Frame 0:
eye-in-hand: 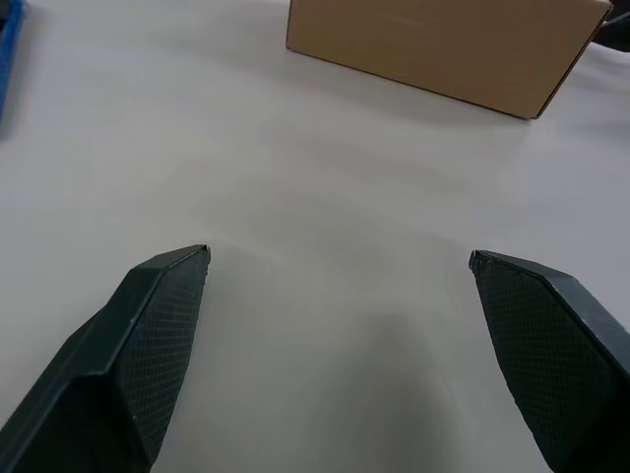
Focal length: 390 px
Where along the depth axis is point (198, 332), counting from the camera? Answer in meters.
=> Approximately 0.095m
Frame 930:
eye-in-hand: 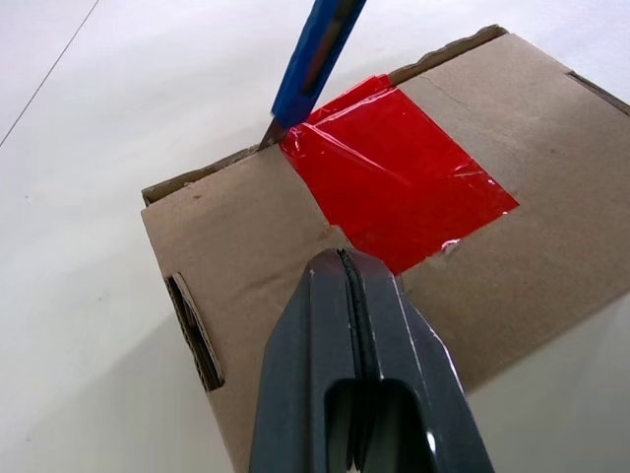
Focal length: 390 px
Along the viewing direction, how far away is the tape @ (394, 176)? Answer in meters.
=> Approximately 0.118m
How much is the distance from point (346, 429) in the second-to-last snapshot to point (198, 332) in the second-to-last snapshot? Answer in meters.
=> Approximately 0.042m
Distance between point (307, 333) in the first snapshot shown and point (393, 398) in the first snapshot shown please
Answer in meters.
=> Approximately 0.026m
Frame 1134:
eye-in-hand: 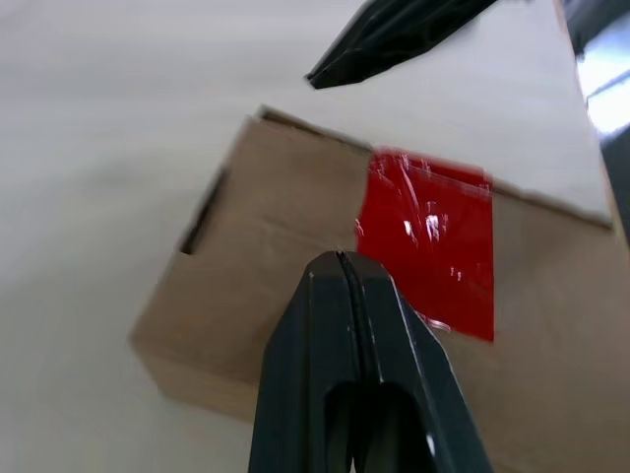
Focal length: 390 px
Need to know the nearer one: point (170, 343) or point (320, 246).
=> Point (170, 343)
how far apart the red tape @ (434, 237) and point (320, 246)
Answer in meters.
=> Approximately 0.033m
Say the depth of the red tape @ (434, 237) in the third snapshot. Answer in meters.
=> Approximately 0.110m
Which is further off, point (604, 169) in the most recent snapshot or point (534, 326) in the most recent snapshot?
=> Point (604, 169) in the most recent snapshot
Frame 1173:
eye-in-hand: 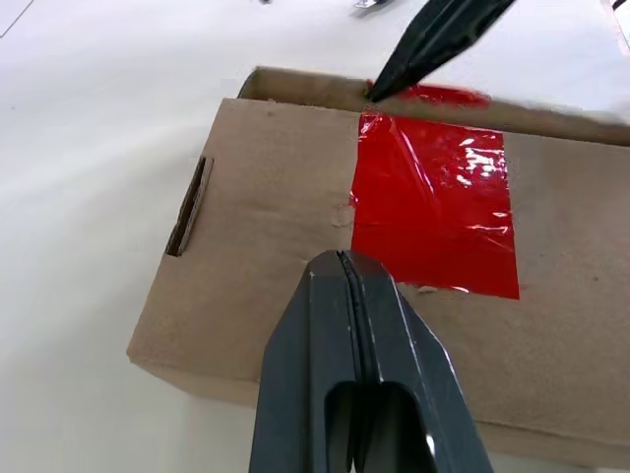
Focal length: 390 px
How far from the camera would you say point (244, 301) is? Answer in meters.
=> Approximately 0.097m
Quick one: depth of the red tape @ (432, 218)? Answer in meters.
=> Approximately 0.110m
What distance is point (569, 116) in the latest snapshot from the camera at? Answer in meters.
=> Approximately 0.129m
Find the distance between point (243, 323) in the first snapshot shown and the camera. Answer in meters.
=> Approximately 0.100m
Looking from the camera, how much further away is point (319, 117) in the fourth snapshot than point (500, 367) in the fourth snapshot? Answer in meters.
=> Approximately 0.037m
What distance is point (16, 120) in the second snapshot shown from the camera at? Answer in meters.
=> Approximately 0.262m
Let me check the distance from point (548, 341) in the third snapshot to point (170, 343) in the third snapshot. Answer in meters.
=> Approximately 0.094m
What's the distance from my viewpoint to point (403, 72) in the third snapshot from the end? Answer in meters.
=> Approximately 0.142m
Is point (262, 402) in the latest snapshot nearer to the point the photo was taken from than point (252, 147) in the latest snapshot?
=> Yes
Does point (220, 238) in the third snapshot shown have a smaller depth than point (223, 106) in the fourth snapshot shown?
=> Yes
